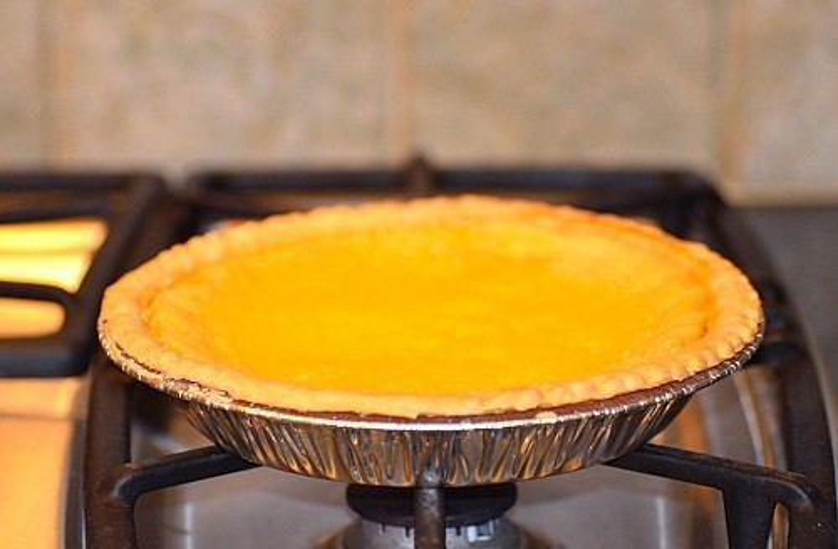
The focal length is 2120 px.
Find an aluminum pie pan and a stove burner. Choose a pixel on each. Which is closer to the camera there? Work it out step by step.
Aluminum pie pan: pixel (433, 436), depth ≈ 68.4 cm
Stove burner: pixel (453, 502), depth ≈ 76.7 cm
Depths: 68.4 < 76.7
Answer: aluminum pie pan
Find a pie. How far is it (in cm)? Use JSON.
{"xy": [431, 307], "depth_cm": 81.4}
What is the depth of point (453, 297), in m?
0.83
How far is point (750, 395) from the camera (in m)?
0.87
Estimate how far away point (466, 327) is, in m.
0.79
